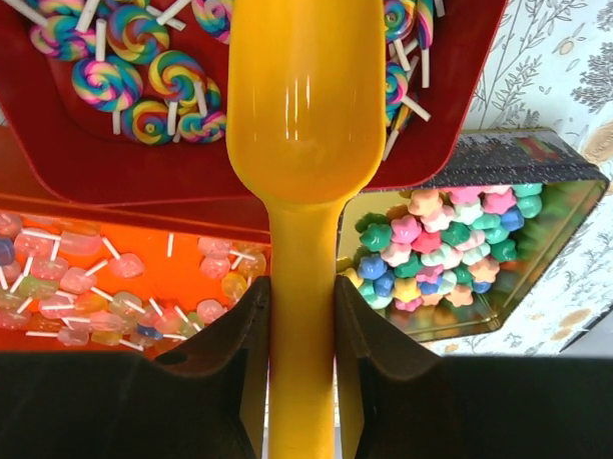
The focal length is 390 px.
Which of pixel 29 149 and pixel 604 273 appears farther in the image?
pixel 604 273

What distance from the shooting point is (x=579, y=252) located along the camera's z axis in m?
0.382

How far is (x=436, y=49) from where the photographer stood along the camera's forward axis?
192mm

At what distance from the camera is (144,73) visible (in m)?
0.190

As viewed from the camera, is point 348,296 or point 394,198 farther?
point 394,198

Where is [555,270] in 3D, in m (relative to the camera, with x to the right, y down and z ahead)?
(0.255, 0.042, 0.398)

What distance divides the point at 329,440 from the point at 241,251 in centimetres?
17.4

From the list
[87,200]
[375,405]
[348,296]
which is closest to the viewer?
[375,405]

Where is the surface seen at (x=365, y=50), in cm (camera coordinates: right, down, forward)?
(1.7, -5.3, 11.7)

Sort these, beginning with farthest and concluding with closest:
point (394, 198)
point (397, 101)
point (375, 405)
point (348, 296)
1. point (394, 198)
2. point (397, 101)
3. point (348, 296)
4. point (375, 405)

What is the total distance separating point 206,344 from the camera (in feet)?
0.272

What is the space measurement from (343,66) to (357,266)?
21.7cm

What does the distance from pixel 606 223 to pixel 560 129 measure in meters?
0.149

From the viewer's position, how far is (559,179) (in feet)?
0.729

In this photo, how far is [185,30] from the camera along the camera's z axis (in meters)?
0.179

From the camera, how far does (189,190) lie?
18.2cm

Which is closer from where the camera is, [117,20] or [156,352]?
[117,20]

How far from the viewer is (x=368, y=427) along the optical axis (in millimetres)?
63

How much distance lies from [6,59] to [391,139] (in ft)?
0.553

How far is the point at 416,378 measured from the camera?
42 mm

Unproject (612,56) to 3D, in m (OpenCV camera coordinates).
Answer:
(0.185, -0.105, 0.236)

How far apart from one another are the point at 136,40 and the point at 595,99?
277 millimetres

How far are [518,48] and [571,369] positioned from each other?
0.240 meters
